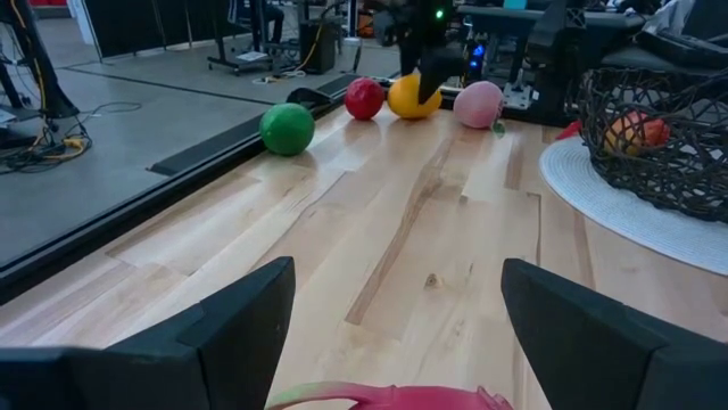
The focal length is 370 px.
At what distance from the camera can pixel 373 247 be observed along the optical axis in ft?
1.142

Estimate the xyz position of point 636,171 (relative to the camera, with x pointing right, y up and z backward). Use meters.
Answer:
(0.309, 0.043, -0.419)

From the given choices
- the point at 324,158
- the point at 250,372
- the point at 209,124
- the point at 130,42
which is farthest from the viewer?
the point at 130,42

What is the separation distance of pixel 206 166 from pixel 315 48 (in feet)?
11.214

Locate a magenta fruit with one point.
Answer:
[387, 398]

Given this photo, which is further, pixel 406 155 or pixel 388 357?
pixel 406 155

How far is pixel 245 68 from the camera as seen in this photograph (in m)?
3.669

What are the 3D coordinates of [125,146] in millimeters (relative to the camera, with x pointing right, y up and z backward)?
(-1506, 387, -2275)

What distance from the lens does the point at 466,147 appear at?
0.541 m

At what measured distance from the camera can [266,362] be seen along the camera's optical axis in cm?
8.4

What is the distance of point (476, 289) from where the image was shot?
30.9 centimetres

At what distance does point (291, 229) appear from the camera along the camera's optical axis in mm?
367

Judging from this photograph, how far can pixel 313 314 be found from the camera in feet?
0.930

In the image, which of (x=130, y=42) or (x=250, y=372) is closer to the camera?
(x=250, y=372)

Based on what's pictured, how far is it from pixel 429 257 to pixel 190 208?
253mm

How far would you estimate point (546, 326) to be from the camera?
0.085 m

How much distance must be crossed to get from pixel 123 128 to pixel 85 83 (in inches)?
49.51

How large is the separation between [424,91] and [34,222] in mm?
1925
